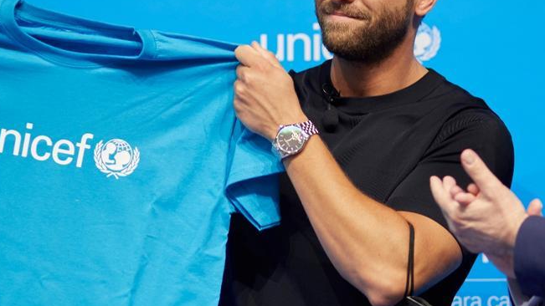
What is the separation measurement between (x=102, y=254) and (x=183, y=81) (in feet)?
1.11

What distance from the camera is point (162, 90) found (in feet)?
5.82

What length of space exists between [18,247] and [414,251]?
27.3 inches

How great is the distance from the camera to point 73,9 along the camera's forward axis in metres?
2.60

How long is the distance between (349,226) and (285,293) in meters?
0.23

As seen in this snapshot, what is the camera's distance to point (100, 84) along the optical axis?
5.83 feet

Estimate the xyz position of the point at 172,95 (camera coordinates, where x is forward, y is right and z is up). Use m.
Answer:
(1.77, -0.18, 0.10)

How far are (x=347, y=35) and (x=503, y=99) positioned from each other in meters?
0.83

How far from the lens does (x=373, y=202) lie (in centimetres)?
161

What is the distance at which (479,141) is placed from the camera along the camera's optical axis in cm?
176

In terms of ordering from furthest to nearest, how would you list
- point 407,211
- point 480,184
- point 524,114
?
1. point 524,114
2. point 407,211
3. point 480,184

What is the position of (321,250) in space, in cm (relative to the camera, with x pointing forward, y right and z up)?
(175, 9, -17)

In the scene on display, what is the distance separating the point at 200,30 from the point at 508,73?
0.82 meters

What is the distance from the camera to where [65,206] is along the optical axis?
5.76 feet

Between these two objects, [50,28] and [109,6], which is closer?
[50,28]

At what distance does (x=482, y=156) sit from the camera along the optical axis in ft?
5.72

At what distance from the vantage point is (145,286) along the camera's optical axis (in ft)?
5.69

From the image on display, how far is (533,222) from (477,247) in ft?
0.38

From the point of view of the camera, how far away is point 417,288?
1.63 m

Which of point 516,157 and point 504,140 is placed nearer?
point 504,140

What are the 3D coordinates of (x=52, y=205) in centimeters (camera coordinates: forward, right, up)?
(176, -39, -9)

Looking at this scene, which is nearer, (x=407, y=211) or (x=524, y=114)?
(x=407, y=211)

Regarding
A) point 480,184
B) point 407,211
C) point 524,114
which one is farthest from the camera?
point 524,114
